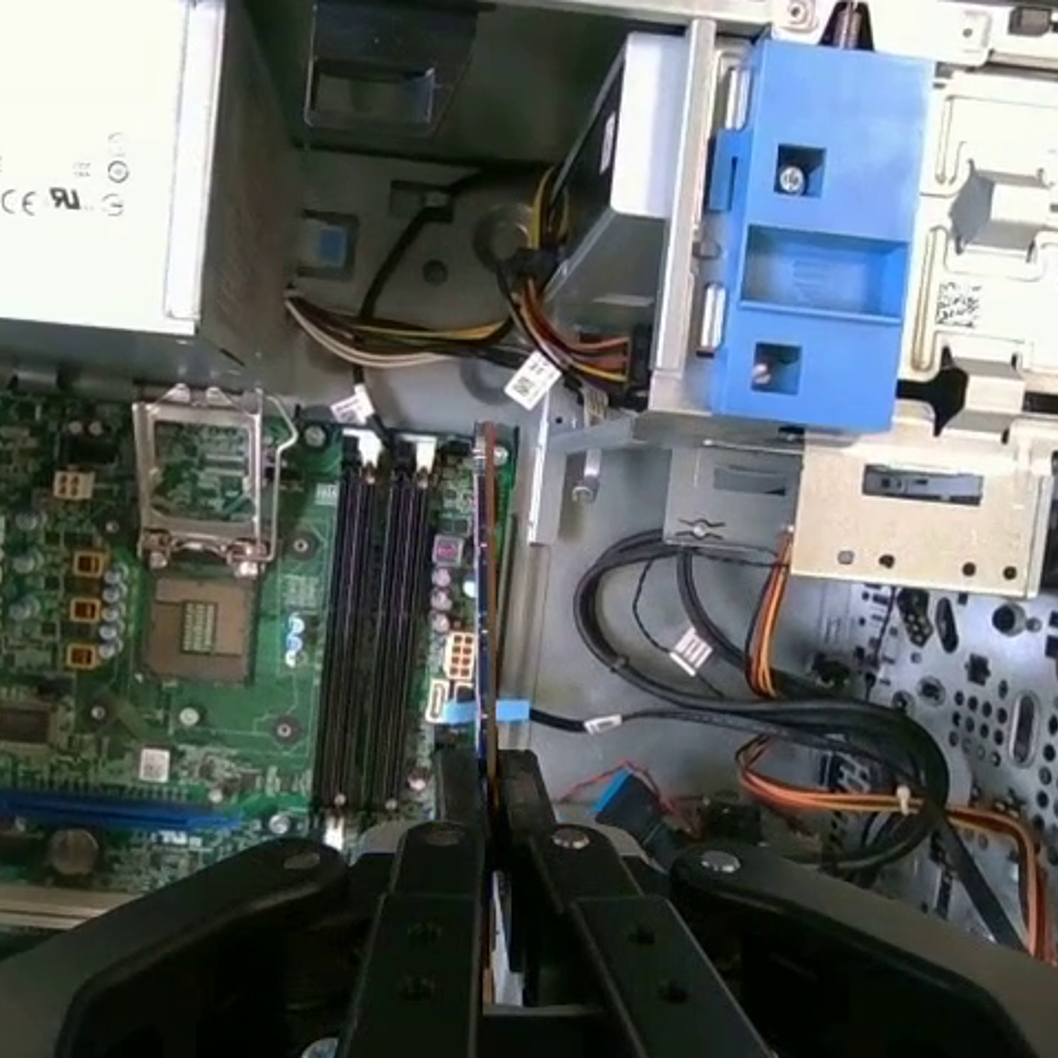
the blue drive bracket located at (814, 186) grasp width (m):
0.04
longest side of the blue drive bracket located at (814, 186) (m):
0.08
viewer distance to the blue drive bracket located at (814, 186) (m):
0.19
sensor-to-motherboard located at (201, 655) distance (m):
0.35
